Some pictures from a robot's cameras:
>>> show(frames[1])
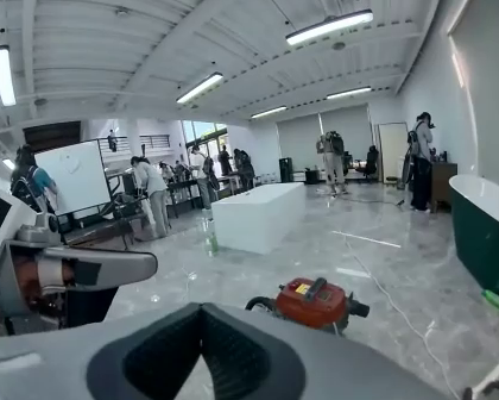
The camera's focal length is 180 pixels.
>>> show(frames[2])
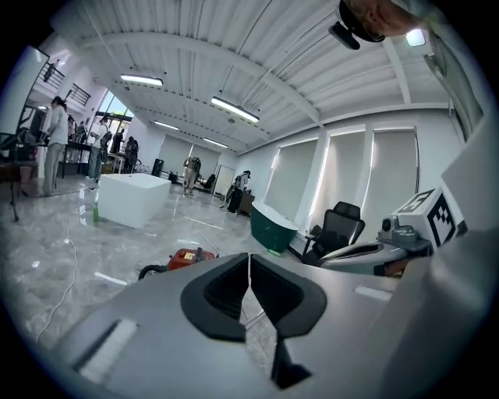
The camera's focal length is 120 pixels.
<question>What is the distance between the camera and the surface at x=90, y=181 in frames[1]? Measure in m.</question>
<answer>1.76</answer>
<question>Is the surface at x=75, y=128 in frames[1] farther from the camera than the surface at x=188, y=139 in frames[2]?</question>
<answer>No.</answer>
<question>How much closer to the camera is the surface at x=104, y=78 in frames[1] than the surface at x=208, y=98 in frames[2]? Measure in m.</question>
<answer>0.33</answer>
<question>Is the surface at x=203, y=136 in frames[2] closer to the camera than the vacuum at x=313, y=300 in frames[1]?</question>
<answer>No.</answer>
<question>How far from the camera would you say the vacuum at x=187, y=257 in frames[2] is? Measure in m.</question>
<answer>0.62</answer>
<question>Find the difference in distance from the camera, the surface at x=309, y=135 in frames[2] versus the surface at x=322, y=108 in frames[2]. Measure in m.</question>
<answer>0.73</answer>
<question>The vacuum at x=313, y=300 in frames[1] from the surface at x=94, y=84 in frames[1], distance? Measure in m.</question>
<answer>3.95</answer>
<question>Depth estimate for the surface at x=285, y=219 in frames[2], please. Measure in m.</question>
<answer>2.51</answer>
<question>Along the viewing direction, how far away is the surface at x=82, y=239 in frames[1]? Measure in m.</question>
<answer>2.41</answer>
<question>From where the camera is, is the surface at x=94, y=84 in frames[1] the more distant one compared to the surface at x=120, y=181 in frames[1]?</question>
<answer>No.</answer>
